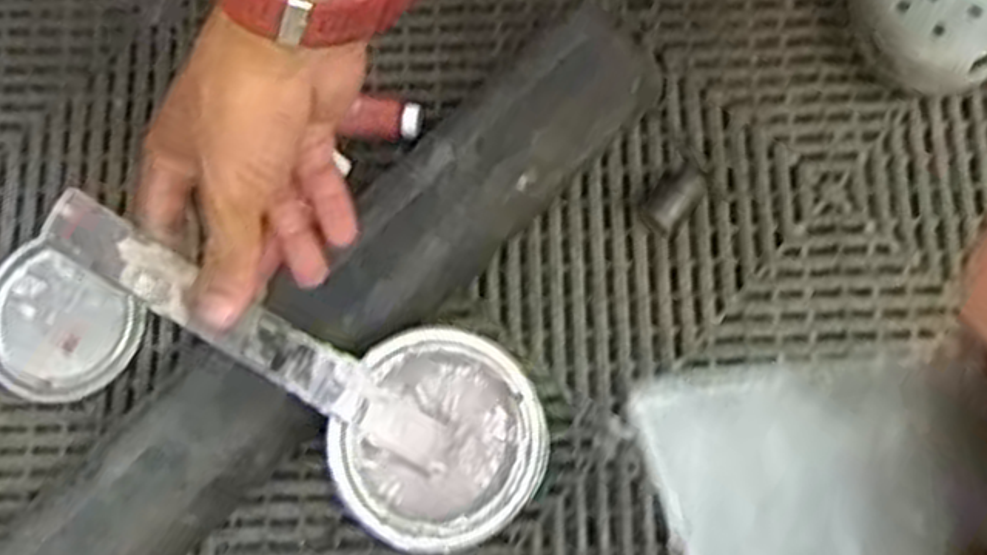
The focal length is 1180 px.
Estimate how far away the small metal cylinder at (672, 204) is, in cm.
71.7
